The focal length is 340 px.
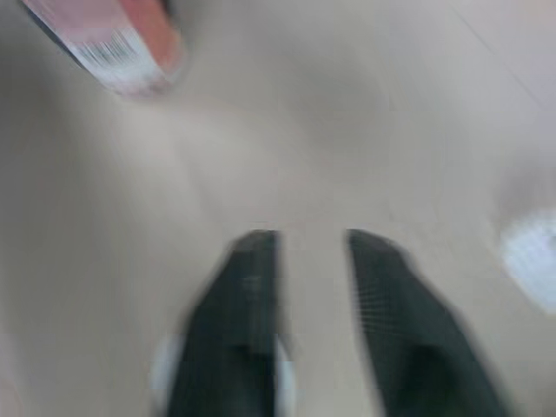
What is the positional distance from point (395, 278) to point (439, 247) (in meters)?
0.127

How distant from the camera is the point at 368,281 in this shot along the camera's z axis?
0.077 metres

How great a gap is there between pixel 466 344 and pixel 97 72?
21.1 cm

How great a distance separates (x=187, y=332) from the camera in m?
0.062

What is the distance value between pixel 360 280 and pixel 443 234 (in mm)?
126

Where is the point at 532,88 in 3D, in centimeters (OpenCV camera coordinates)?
(15.9, -7.6, 21.2)

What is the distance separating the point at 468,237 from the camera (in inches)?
7.32

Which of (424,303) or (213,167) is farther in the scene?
(213,167)

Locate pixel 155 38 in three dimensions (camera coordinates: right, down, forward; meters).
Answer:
(-0.069, -0.094, 0.187)

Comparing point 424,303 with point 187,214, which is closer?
point 424,303

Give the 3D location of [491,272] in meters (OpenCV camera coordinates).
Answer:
(0.113, 0.034, 0.181)

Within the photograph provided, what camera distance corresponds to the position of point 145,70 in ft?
0.643

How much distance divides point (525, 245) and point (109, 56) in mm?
245

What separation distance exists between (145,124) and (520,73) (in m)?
0.239

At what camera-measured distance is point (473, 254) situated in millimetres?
184

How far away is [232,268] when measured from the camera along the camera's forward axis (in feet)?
0.237

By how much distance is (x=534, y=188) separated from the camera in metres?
0.194

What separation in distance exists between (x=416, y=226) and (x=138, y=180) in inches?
6.25

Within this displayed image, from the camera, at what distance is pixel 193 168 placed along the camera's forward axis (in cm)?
19.8

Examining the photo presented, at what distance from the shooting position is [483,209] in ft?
0.626

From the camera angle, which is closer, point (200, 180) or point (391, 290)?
point (391, 290)
